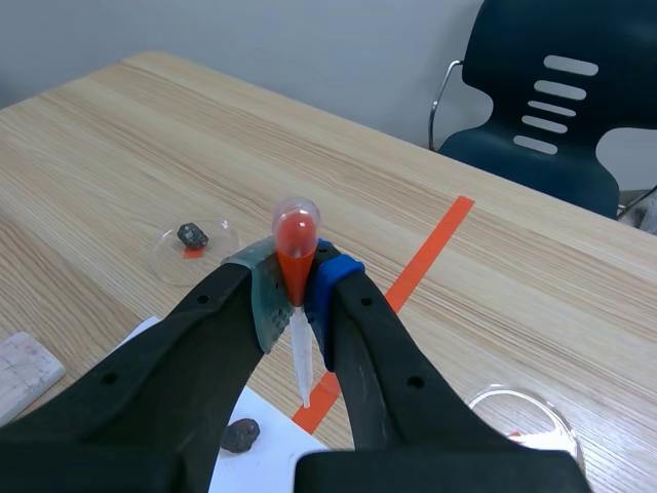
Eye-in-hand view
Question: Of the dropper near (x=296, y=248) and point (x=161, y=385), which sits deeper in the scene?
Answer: the dropper near (x=296, y=248)

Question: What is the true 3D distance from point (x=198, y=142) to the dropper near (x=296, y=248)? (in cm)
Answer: 51.4 cm

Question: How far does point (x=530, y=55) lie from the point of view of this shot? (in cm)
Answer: 86.7 cm

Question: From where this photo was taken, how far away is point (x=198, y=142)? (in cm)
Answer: 55.8 cm

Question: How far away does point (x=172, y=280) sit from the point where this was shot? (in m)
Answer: 0.400 m

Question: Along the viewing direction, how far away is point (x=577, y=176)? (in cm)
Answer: 94.9 cm

